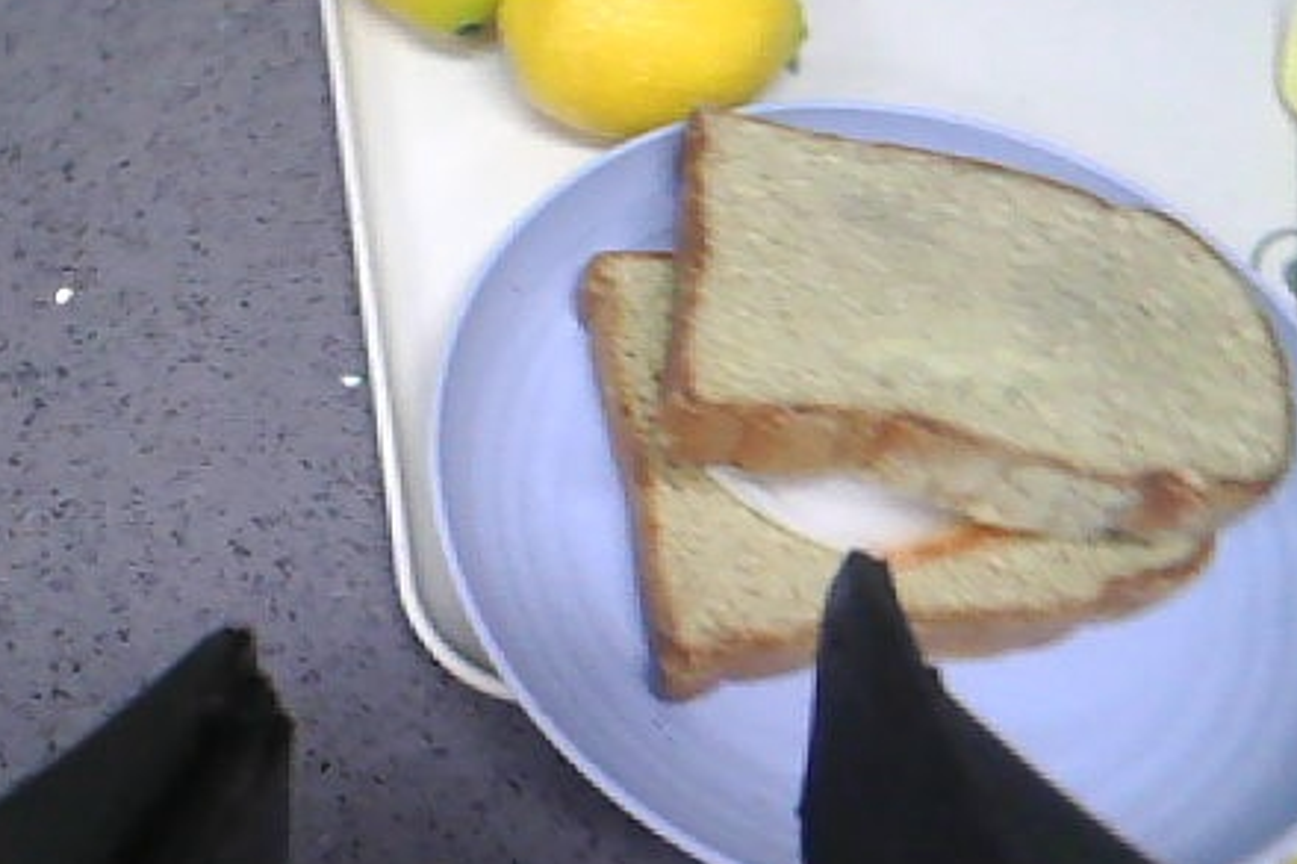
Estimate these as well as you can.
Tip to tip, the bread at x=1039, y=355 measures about 14.1 cm.
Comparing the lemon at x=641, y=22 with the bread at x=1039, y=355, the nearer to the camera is the bread.
